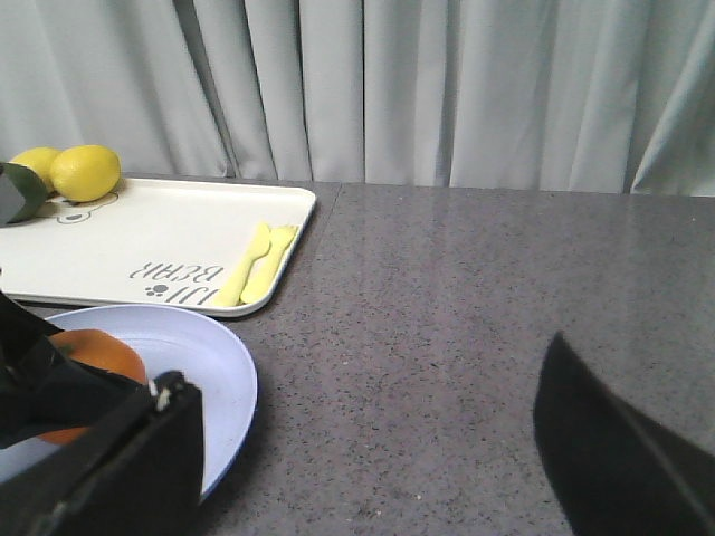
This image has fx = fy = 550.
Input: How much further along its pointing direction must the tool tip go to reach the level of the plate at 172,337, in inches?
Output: 10.8 inches in the pointing direction.
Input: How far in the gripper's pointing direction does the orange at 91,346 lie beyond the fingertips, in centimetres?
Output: Looks like 20.0 centimetres.
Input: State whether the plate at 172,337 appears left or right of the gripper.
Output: Should be left.
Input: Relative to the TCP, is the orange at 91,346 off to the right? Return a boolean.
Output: False
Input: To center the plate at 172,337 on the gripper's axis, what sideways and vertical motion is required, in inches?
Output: You'd move 5.7 inches left and 5.4 inches down.
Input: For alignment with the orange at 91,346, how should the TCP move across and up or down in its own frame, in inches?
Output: Shift 6.5 inches left and 4.0 inches down.
